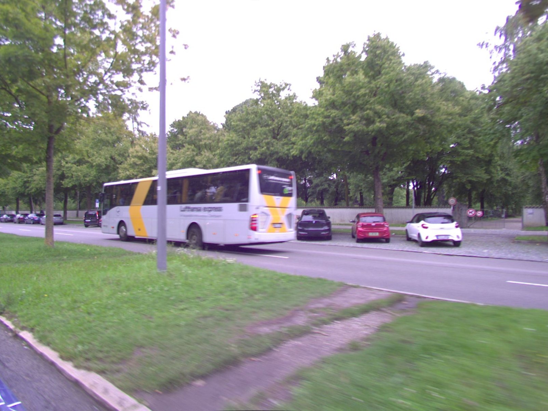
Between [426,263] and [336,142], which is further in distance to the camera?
[336,142]

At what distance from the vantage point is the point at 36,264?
7.81m

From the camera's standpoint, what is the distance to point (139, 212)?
16.2m

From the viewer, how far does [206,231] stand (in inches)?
524

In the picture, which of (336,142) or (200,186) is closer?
(200,186)

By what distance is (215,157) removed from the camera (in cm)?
2871

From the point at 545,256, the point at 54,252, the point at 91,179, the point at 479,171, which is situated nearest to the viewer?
the point at 54,252

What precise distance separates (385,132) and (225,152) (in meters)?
11.2

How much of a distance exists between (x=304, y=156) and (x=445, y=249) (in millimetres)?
12344

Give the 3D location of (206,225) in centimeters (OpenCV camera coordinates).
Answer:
(-261, 73, 1297)

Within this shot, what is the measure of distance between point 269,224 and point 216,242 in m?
2.65

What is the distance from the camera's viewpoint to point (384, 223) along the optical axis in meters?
17.3

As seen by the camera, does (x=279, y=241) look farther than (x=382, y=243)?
No

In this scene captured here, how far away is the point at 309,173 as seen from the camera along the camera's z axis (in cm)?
1246

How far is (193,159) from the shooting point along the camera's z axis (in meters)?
28.5

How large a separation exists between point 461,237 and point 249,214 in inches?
381

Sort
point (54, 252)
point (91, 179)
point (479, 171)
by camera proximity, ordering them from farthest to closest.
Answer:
point (91, 179)
point (479, 171)
point (54, 252)

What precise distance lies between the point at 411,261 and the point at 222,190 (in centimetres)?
688

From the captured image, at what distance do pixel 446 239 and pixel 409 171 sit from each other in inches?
726

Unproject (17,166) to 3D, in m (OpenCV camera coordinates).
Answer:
(-13.68, -2.03, 17.55)

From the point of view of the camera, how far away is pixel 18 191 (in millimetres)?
50236

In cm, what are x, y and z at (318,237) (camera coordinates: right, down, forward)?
(158, 111, 1241)

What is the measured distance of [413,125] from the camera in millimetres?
18158
